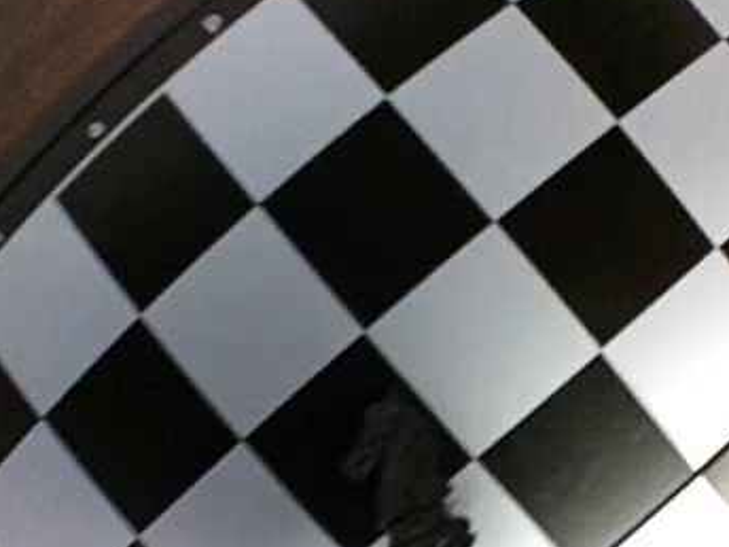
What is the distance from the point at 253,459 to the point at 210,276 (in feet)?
0.117

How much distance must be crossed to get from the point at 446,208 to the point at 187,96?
0.056 m

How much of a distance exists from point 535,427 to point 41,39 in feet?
0.476

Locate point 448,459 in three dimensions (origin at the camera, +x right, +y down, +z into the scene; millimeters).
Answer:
(15, 35, 130)

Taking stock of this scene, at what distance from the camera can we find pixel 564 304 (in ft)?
0.424

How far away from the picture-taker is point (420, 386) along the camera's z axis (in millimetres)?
131

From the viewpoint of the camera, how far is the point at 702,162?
0.422 feet

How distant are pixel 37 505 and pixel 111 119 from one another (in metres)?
0.081

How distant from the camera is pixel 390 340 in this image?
132 millimetres

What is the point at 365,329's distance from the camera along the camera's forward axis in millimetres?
132

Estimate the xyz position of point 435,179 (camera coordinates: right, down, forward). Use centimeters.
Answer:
(1.3, -1.8, 13.3)

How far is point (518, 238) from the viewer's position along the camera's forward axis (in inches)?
5.15

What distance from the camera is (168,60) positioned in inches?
5.47

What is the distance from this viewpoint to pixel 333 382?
13.2 cm

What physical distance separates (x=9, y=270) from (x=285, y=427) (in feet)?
0.223

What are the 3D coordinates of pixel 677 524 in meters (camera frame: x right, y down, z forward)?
(0.061, 0.049, 0.125)

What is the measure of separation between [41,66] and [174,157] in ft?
0.179

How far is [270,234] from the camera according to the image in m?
0.135
